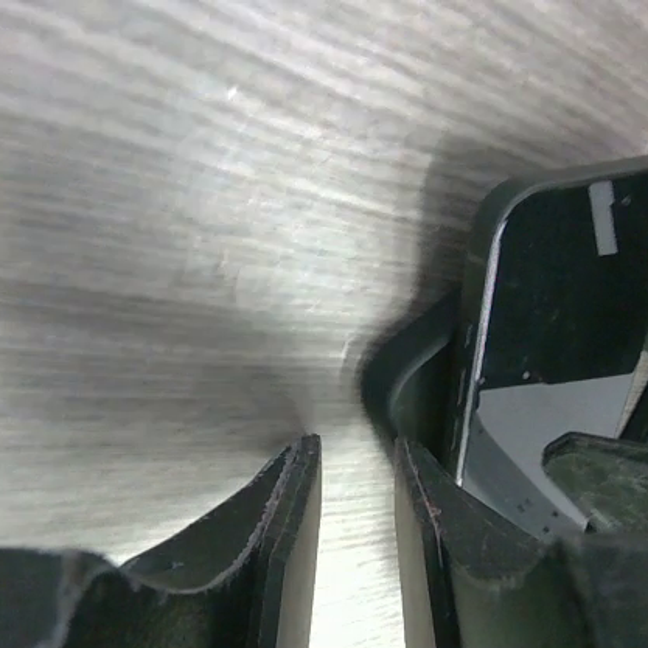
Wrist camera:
How far is the phone located at [569, 252] in front of your fingers, counting only the direction they point in millimetres? 27 millimetres
Looking at the image, how far left or right of the fingertips is the phone located at [569, 252] in millimetres? right by 49 millimetres
